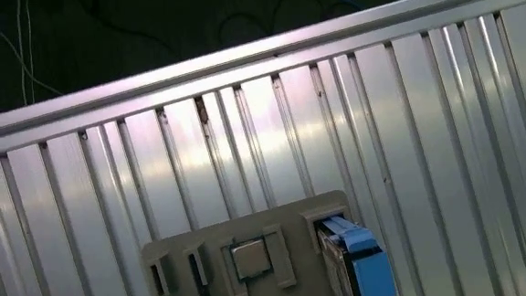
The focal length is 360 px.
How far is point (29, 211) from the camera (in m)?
0.35
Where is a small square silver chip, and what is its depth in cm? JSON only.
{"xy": [249, 258], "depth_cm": 34.5}
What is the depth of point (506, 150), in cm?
37.3
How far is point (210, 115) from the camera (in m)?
0.36
